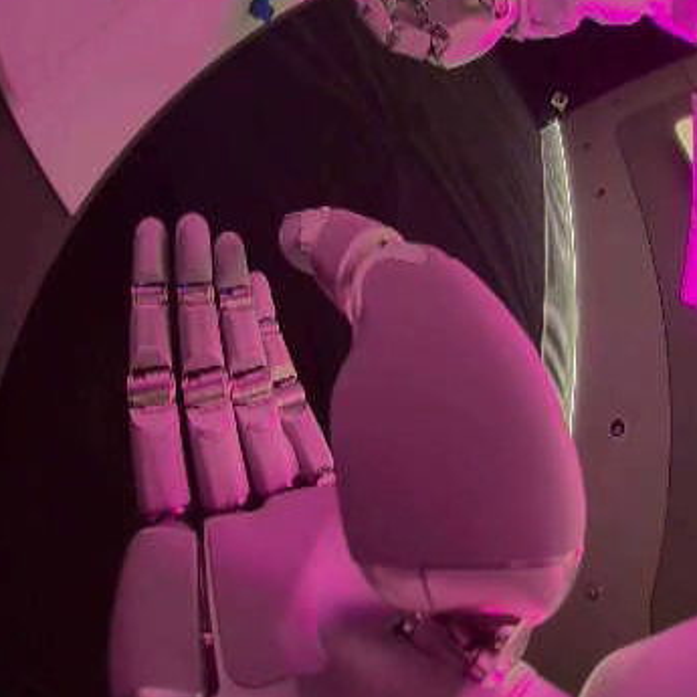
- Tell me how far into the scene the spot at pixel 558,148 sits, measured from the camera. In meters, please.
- approximately 1.70 m
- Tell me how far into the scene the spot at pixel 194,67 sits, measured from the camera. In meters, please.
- approximately 0.17 m
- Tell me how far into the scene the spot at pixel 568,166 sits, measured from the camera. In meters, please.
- approximately 1.61 m
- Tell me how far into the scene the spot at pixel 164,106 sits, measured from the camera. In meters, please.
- approximately 0.16 m
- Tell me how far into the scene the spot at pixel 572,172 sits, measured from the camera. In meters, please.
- approximately 1.57 m
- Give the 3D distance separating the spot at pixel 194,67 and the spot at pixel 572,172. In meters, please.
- approximately 2.59 m
